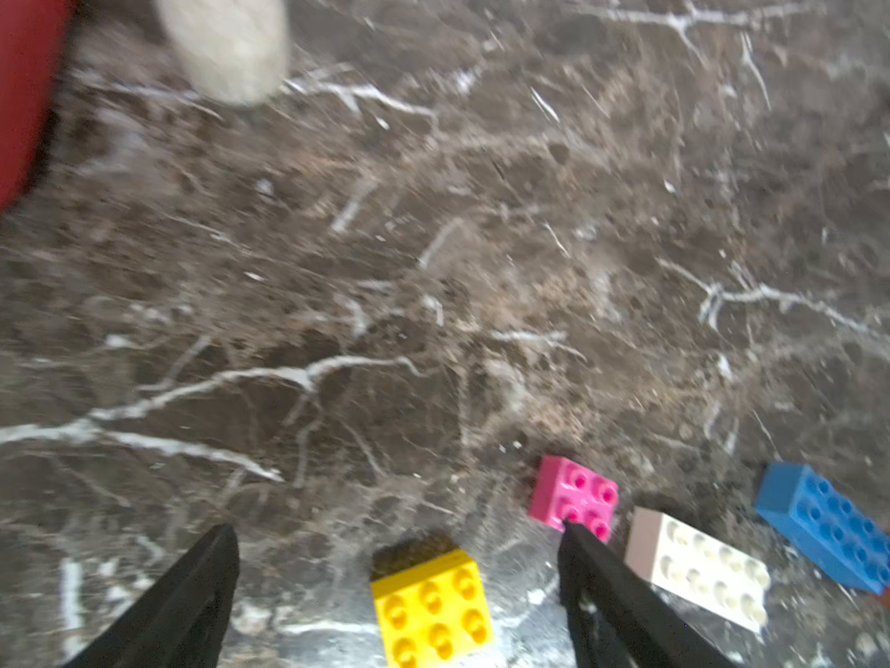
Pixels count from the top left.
how do i move the hand so it points straight at the yellow brick seen at (432,607), left/right and up/down
Roughly is fine. -> 2 centimeters right and 8 centimeters down
if the hand moves 2 centimeters straight ahead, does it still fall short of the yellow brick seen at (432,607) -> yes
